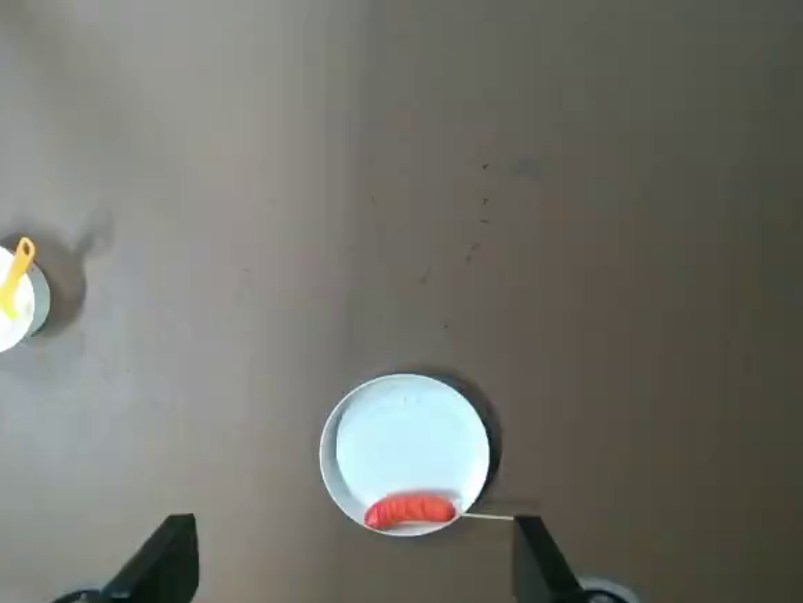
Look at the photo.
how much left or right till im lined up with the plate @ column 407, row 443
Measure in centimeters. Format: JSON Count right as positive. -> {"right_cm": 3}
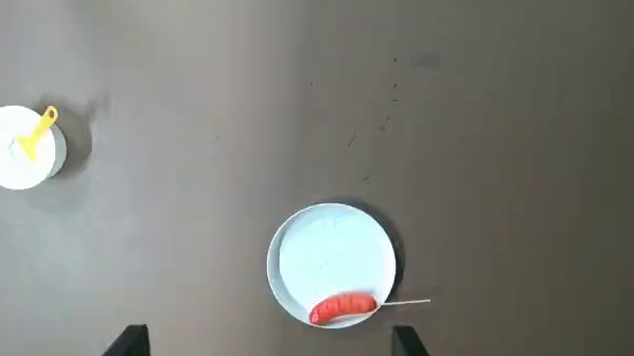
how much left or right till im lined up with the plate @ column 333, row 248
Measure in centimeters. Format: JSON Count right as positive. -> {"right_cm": 6}
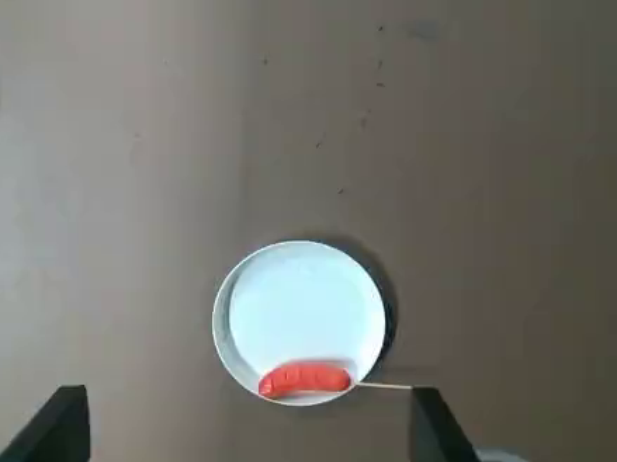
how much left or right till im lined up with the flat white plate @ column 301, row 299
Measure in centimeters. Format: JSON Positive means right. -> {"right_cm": 3}
